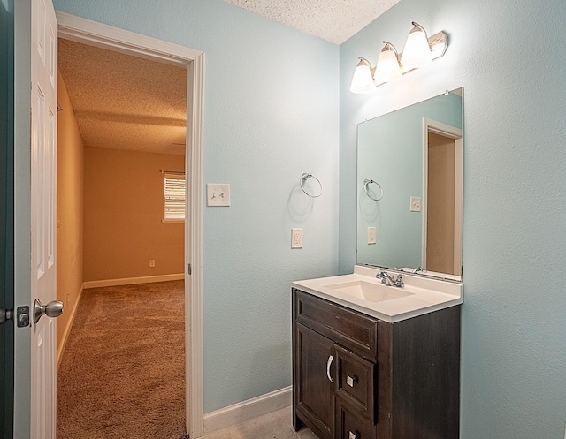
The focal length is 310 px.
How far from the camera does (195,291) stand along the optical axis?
168cm

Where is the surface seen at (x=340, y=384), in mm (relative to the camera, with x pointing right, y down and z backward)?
(260, 741, -1407)

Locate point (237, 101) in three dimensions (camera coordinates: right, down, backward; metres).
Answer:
(-0.26, -0.68, -1.81)

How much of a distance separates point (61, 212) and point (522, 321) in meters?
3.23

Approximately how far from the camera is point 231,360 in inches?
71.2

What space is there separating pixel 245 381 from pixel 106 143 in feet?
15.3

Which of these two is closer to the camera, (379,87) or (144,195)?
(379,87)

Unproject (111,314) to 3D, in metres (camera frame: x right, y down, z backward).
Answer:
(-2.09, 1.17, -3.83)

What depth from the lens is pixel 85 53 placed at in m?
2.25

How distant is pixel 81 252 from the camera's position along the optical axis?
4.89 meters

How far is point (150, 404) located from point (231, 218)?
133 cm

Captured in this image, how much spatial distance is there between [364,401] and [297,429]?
672 millimetres

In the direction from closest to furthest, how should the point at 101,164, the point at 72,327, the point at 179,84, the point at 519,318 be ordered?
the point at 519,318 < the point at 179,84 < the point at 72,327 < the point at 101,164

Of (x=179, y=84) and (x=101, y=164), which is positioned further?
(x=101, y=164)

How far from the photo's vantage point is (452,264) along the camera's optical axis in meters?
1.52

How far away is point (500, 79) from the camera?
1317 mm

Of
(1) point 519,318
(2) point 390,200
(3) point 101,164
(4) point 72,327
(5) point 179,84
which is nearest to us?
(1) point 519,318

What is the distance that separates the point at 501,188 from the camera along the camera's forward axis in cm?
132

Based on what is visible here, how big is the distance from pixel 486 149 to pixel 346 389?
1215 mm

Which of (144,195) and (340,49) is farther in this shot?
(144,195)

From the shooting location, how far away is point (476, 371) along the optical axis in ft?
4.56

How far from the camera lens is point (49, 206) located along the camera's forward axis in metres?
1.21

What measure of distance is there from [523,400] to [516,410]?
6cm
